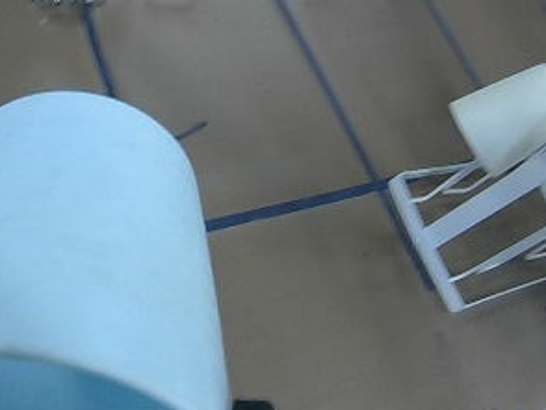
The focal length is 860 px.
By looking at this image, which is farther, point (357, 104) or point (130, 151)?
point (357, 104)

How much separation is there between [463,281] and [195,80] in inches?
12.17

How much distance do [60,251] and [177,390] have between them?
3.0 cm

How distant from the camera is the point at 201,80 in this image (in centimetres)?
73.9

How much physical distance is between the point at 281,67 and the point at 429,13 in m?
0.282

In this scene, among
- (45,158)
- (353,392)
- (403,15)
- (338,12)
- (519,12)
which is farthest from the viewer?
(519,12)

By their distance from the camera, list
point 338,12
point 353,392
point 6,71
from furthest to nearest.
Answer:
1. point 338,12
2. point 353,392
3. point 6,71

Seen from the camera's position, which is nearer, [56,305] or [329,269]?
[56,305]

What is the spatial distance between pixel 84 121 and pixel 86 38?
1.767 feet

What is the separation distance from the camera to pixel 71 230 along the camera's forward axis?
14.6cm

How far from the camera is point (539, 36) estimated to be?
114.2 cm

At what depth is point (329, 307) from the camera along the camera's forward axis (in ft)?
2.327

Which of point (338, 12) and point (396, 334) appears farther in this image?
point (338, 12)

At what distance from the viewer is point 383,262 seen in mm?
774

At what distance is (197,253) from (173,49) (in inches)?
23.23

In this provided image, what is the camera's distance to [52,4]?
27.08 inches

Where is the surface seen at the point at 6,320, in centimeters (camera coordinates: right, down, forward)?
(-3.8, 1.7, 12.2)

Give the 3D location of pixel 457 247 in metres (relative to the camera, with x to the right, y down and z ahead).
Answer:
(0.172, 0.039, 0.843)

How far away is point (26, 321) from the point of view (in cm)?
12.3

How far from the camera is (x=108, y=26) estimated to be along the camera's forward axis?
0.706 metres

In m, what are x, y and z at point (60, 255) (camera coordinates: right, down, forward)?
(-0.035, 0.008, 0.139)

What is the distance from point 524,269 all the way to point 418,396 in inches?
9.33

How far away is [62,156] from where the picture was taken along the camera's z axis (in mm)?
169
